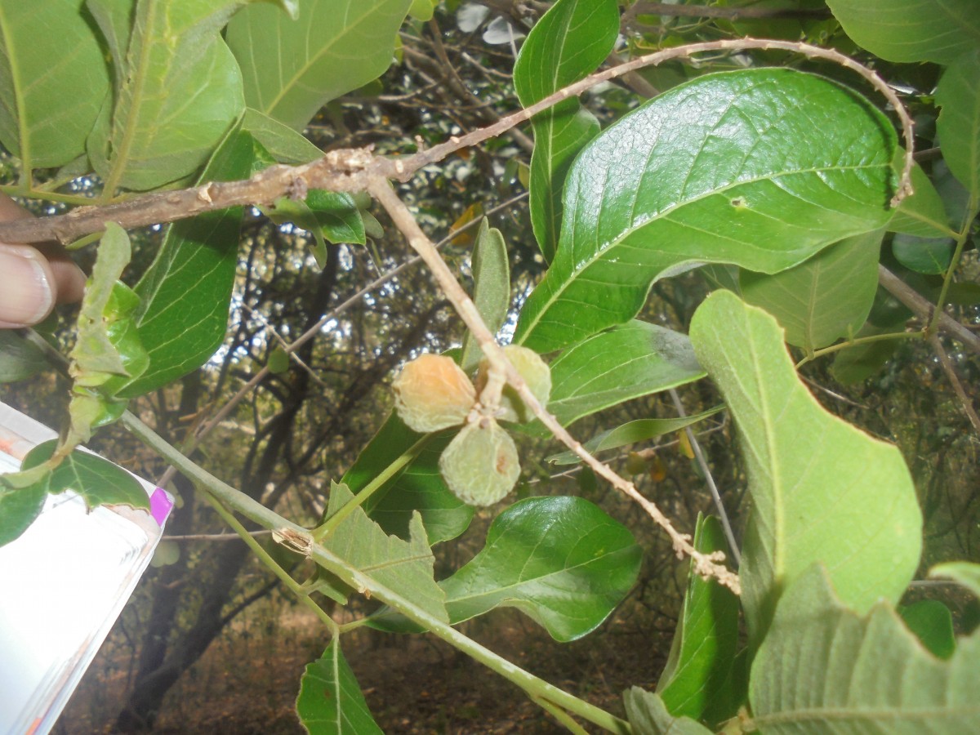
Input: Find the depth of the thin twig at column 523, row 390.
Output: 178 mm
Input: I want to know how far the tan fruit at column 480, row 464 is from the camera.
Output: 195 mm
Input: Estimate how far from the lens the green leaf at column 711, row 192 is.
Output: 249 mm
Input: For this image, is the camera closer to the fruit cluster or not, when compared with the point at column 586, row 517?
Output: yep
Input: Estimate how far from the lens the point at column 729, row 149 is.
Output: 249 mm
Input: Give the depth of the point at column 189, row 136 relative to the camera.
Output: 268 mm
